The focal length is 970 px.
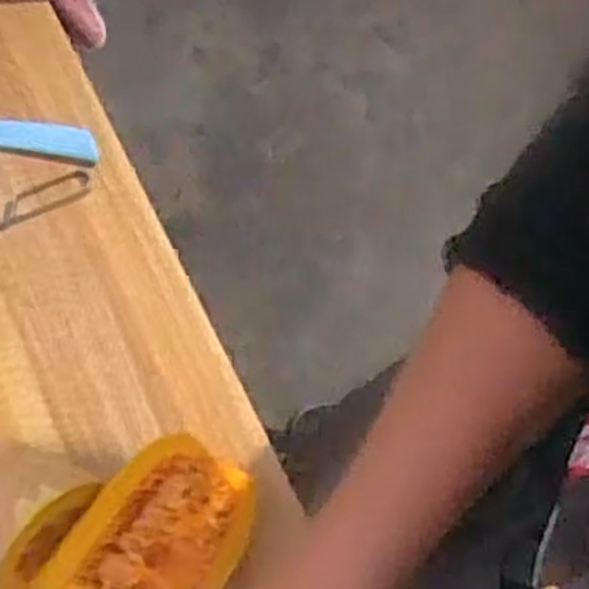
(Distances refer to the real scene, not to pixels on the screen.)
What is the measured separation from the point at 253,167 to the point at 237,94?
149mm

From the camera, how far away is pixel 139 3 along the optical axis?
176.8 centimetres

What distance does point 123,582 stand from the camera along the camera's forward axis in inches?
27.98

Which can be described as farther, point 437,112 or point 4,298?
point 437,112

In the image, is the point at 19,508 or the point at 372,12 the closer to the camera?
the point at 19,508

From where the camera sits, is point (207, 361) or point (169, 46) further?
point (169, 46)

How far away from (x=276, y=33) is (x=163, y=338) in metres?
1.13

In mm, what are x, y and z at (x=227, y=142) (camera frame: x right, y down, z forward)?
(-120, -273, 1728)

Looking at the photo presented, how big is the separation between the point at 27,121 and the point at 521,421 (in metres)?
0.60

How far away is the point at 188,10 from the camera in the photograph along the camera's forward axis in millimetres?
1818

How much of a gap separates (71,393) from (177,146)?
0.96 meters

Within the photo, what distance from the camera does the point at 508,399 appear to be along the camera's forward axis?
1.413ft

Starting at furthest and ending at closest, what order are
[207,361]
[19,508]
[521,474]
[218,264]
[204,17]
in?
[204,17] → [218,264] → [207,361] → [19,508] → [521,474]

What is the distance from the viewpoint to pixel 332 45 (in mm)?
1873

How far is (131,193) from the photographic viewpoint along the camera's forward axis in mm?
869

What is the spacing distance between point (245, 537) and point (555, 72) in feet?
5.38

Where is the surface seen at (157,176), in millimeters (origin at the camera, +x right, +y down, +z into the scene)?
(-239, -206, 1668)

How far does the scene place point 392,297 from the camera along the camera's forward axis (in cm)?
168.2

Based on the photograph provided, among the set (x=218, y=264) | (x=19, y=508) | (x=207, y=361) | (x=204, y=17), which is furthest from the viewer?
(x=204, y=17)

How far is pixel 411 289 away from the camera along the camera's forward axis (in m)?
1.69

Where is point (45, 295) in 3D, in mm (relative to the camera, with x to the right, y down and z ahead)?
(-219, 1, 836)

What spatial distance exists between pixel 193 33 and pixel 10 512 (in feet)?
4.20

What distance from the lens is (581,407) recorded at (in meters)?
0.44
